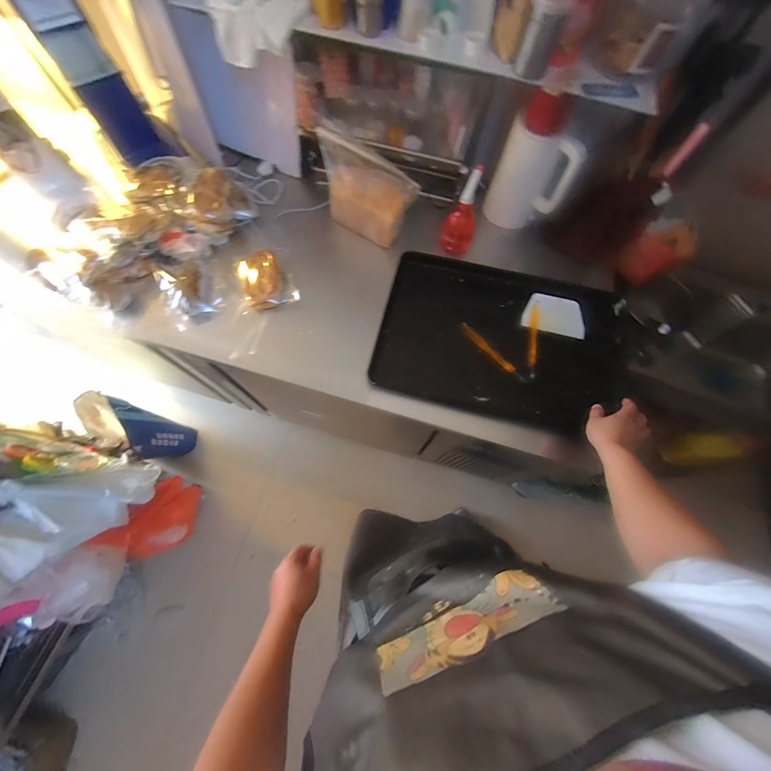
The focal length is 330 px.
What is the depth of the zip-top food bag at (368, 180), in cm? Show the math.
Opposite edges: (316, 137), (419, 192)
True size ≈ 30.3 cm
Apparent size = √((419 − 316)² + (192 − 137)²) = 117 px
Depth = focal length × true size / apparent size = 330 × 30.3 / 117 = 85.5 cm
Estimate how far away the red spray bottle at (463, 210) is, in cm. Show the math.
Opposite edges: (476, 165), (454, 256)
True size ≈ 24.3 cm
Apparent size = √((476 − 454)² + (256 − 165)²) = 94 px
Depth = focal length × true size / apparent size = 330 × 24.3 / 94 = 85.3 cm
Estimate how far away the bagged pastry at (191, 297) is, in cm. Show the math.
Opposite edges: (157, 266), (218, 311)
True size ≈ 19.2 cm
Apparent size = √((218 − 157)² + (311 − 266)²) = 76 px
Depth = focal length × true size / apparent size = 330 × 19.2 / 76 = 83.4 cm
